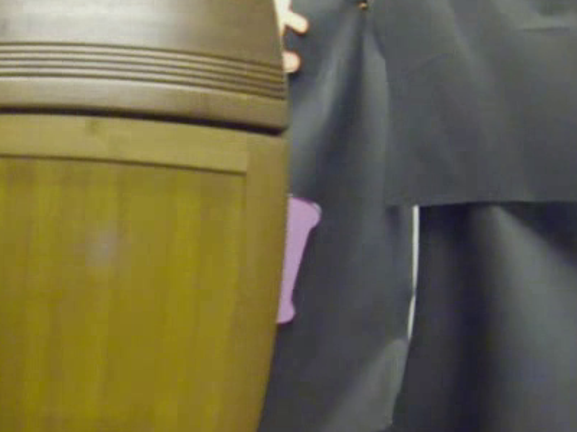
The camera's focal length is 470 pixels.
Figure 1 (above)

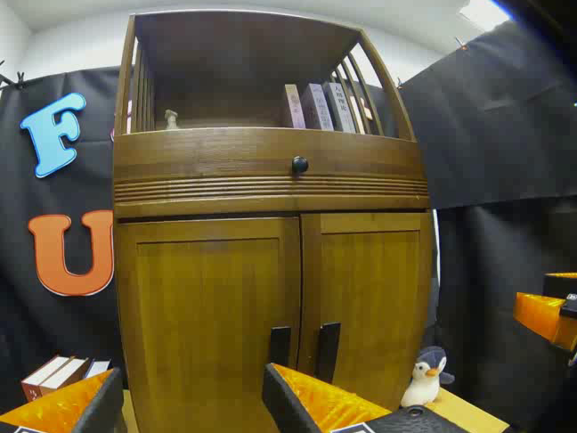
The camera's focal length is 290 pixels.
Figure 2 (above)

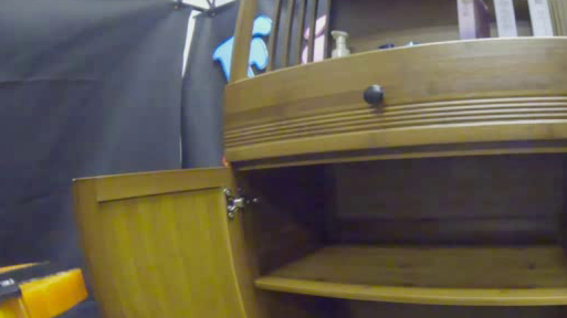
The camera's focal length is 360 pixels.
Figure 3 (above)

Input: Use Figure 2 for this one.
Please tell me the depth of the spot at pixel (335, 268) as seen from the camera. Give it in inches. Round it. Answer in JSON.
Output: {"estimate_in": 18}
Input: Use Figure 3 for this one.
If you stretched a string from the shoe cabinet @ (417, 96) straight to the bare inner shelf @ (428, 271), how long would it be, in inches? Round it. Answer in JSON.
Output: {"estimate_in": 12}
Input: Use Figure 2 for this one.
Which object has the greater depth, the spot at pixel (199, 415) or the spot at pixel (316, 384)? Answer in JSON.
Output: {"estimate": "spot at pixel (199, 415)"}
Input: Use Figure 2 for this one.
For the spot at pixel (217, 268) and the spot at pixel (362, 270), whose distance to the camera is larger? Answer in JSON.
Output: {"estimate": "spot at pixel (362, 270)"}
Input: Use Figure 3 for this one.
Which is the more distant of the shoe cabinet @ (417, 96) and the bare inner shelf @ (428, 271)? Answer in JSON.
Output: {"estimate": "bare inner shelf"}
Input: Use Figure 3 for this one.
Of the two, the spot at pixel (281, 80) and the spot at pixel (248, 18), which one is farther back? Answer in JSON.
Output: {"estimate": "spot at pixel (248, 18)"}
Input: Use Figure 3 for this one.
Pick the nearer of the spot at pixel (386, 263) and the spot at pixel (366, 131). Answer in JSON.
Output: {"estimate": "spot at pixel (366, 131)"}
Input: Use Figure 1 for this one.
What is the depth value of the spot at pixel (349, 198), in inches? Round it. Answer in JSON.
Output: {"estimate_in": 43}
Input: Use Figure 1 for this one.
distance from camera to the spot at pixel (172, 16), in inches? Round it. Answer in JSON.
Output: {"estimate_in": 13}
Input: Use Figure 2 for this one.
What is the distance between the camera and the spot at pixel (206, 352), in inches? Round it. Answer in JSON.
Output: {"estimate_in": 15}
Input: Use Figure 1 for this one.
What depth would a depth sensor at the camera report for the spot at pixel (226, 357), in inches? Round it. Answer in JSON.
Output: {"estimate_in": 13}
